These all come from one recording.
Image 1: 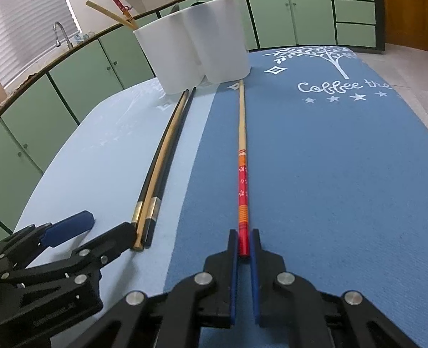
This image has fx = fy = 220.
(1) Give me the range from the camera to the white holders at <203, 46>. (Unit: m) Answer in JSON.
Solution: {"answer_m": 0.260}
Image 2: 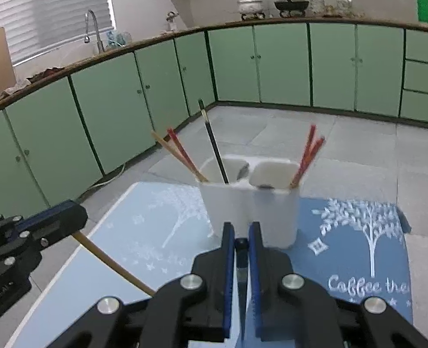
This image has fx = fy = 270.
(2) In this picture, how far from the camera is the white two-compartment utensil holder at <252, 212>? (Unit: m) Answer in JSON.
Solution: {"answer_m": 0.379}
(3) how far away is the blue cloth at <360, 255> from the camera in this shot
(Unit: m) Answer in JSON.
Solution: {"answer_m": 0.350}
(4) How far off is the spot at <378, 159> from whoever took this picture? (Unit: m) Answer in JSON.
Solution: {"answer_m": 1.364}
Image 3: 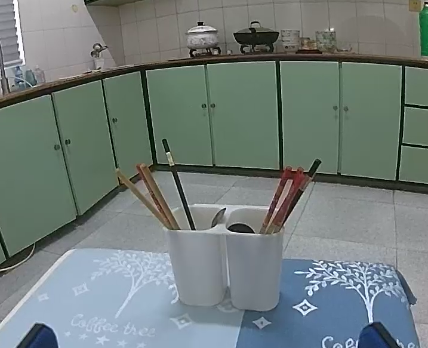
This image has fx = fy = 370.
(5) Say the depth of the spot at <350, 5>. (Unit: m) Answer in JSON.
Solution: {"answer_m": 2.239}
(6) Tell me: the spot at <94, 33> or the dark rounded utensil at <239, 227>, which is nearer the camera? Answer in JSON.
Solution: {"answer": "dark rounded utensil at <239, 227>"}
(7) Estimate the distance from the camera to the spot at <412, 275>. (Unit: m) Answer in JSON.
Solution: {"answer_m": 1.261}
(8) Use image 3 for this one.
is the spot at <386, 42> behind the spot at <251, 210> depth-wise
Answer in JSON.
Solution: {"answer": true}
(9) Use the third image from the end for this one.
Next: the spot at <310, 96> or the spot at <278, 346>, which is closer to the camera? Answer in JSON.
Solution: {"answer": "spot at <278, 346>"}
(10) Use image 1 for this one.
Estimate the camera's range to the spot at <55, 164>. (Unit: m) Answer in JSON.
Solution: {"answer_m": 0.339}
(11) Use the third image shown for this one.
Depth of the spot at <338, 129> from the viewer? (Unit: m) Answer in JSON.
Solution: {"answer_m": 2.069}
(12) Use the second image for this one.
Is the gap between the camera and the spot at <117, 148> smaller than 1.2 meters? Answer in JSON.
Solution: {"answer": false}
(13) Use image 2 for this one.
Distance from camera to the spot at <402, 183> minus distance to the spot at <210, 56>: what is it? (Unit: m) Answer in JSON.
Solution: {"answer_m": -1.149}
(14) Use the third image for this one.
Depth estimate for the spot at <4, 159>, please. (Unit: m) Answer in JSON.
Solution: {"answer_m": 1.486}
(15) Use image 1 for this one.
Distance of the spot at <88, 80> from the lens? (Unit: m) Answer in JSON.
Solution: {"answer_m": 1.305}
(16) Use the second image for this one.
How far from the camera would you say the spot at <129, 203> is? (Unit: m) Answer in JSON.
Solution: {"answer_m": 0.574}
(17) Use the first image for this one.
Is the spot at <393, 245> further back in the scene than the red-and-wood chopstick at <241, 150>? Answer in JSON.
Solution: {"answer": false}
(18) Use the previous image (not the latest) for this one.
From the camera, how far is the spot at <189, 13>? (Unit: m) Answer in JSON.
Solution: {"answer_m": 2.635}
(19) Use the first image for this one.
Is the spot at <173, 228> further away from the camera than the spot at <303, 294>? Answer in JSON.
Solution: {"answer": true}
